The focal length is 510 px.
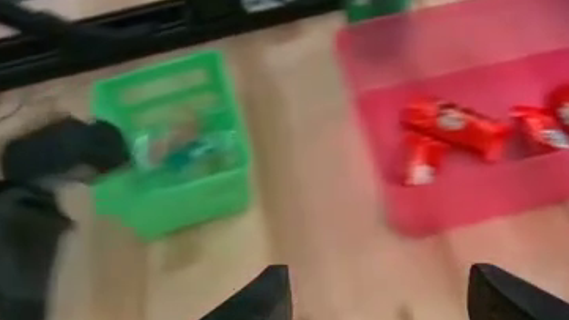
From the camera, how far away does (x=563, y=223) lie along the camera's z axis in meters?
0.343

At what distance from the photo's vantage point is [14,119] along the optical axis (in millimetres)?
548

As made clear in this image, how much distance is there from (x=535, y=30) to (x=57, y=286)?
45.5 cm

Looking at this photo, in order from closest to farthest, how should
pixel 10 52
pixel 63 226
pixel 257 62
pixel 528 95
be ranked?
pixel 63 226, pixel 528 95, pixel 257 62, pixel 10 52

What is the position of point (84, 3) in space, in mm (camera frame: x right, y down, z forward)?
(-243, -190, 680)

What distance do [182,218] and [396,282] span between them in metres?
0.166

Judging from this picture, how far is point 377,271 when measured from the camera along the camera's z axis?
1.143ft

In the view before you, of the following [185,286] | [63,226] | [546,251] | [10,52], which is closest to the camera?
[63,226]

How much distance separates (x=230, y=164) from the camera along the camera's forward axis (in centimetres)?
41.5

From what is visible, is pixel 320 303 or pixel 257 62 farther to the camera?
pixel 257 62

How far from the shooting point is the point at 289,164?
43.3cm

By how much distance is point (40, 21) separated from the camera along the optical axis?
541 millimetres

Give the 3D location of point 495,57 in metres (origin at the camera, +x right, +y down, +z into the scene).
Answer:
(0.198, -0.096, 0.470)

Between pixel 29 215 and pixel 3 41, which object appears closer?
pixel 29 215

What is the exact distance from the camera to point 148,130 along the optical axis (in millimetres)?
470

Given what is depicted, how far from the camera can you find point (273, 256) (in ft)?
1.229

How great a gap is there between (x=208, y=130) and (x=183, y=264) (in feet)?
0.421

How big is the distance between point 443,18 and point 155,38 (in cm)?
29.7

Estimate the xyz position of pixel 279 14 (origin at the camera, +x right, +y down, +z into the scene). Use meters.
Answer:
(-0.003, -0.154, 0.568)

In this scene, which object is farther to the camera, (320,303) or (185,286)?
(185,286)

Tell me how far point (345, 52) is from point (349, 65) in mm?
12

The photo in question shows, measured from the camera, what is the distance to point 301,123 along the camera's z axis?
0.465 m

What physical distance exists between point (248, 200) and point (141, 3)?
36.6 centimetres
